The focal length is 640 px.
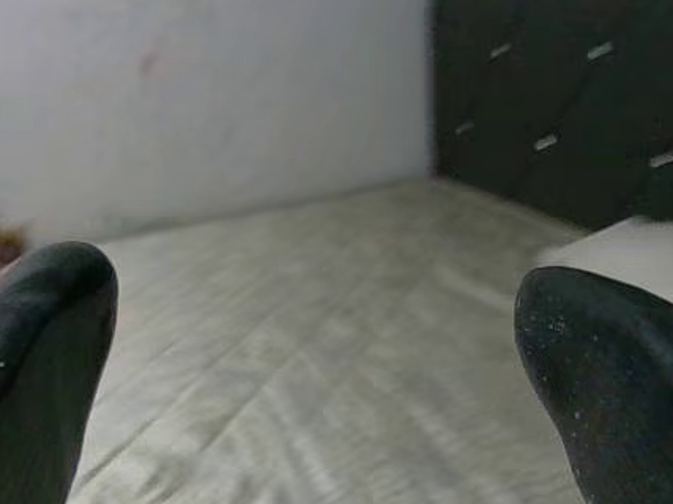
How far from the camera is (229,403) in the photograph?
80.5 cm

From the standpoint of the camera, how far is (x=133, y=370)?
88.6 centimetres

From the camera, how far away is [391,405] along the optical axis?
79.1 centimetres

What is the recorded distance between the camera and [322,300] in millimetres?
1066

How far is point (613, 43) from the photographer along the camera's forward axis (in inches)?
44.53

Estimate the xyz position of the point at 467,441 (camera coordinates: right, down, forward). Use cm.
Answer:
(14.2, 21.0, 72.5)

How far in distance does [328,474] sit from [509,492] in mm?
181

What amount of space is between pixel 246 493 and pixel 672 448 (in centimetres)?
64.5

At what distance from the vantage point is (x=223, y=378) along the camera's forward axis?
33.85 inches

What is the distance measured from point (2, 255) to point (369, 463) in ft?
3.15

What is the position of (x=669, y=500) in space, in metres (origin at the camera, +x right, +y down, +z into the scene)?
(0.035, 0.026, 0.071)

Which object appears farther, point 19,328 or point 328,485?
point 328,485

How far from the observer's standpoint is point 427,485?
2.173ft

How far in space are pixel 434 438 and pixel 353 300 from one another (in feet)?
1.19

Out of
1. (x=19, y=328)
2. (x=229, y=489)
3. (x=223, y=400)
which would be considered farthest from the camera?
(x=223, y=400)

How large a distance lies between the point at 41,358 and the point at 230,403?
2.507ft

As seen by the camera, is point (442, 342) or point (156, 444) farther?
point (442, 342)

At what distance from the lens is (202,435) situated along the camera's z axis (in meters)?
0.75

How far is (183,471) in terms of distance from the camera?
2.272 feet

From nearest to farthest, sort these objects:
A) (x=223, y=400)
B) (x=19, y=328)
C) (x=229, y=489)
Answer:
1. (x=19, y=328)
2. (x=229, y=489)
3. (x=223, y=400)

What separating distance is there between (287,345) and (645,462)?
872mm

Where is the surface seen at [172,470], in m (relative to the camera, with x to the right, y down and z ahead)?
(-0.182, 0.241, 0.696)
